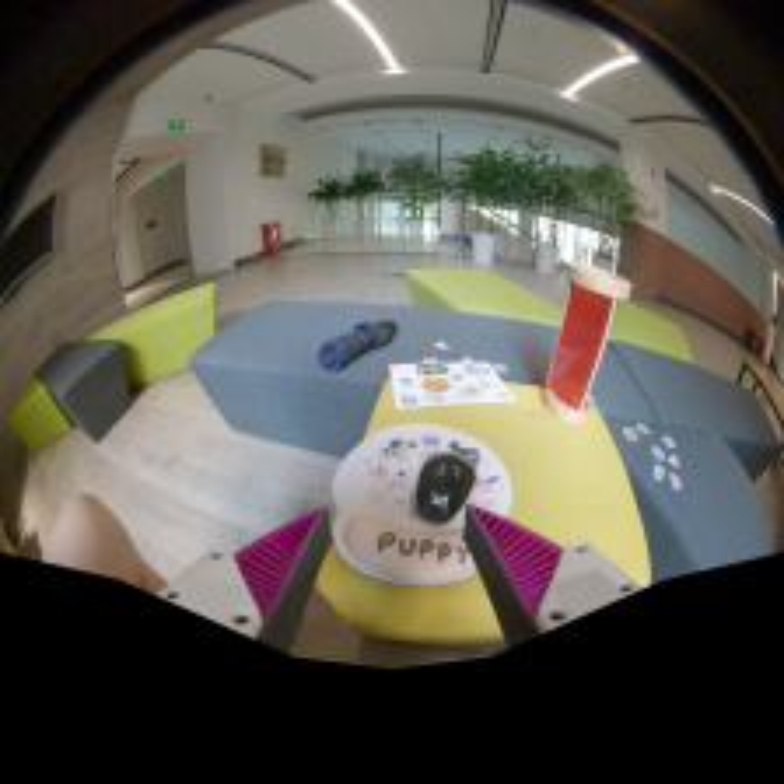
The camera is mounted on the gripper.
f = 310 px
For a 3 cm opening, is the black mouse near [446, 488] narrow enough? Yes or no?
no

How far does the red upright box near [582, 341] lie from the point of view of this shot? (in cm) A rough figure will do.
Close to 41 cm.

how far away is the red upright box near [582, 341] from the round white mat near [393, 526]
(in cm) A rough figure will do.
My estimate is 38 cm.

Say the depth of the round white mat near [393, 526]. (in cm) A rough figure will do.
Approximately 31 cm.

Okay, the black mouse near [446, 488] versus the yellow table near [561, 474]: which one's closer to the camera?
I'd say the black mouse.

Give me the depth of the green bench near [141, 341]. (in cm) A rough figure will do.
It's roughly 116 cm from the lens.

